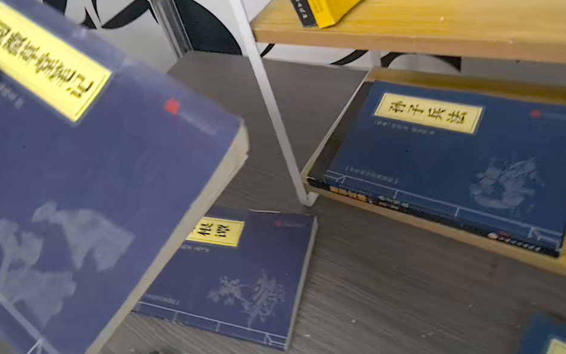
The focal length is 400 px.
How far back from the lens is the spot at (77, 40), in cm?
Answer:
Depth: 20 cm.
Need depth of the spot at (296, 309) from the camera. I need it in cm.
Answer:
It's about 38 cm away.
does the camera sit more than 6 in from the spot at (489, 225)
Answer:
yep
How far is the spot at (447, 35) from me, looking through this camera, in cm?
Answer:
25 cm, roughly.
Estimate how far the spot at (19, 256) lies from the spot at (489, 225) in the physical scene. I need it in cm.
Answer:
The distance is about 32 cm.
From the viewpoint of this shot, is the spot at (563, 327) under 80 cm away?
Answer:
yep
